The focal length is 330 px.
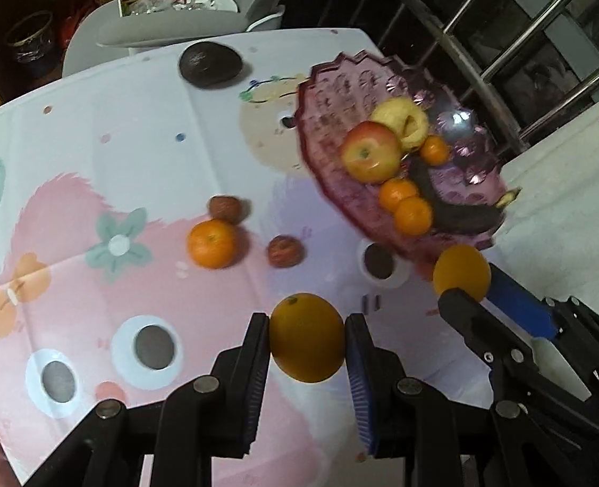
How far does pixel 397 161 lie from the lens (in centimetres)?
33.1

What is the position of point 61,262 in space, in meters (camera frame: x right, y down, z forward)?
(-0.238, 0.019, 0.264)

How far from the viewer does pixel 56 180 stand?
0.284 m

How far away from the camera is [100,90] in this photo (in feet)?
1.071

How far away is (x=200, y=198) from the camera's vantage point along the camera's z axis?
322mm

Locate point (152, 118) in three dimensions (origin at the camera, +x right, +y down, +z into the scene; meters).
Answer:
(-0.171, -0.145, 0.334)

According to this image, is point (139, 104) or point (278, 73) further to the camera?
point (278, 73)

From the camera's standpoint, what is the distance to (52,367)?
23.3 cm

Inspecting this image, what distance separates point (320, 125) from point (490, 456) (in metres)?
0.336

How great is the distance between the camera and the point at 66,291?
0.259m

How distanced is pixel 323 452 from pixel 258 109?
15.24 inches

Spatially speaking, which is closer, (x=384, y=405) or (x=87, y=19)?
(x=384, y=405)

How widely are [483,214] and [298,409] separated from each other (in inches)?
10.74

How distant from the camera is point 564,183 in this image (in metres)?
0.268

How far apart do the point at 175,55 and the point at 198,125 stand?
13.2cm

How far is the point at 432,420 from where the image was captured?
0.062m

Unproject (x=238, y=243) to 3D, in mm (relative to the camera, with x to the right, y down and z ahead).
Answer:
(-60, 0, 319)

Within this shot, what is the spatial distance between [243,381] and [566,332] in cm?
16.5

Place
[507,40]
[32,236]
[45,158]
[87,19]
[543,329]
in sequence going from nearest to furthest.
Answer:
[543,329] < [32,236] < [45,158] < [507,40] < [87,19]

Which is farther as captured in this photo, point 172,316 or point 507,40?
point 507,40

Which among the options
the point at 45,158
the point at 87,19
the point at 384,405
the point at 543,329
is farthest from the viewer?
the point at 87,19

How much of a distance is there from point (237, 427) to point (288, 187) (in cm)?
30.2

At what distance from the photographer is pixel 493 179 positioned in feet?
1.189
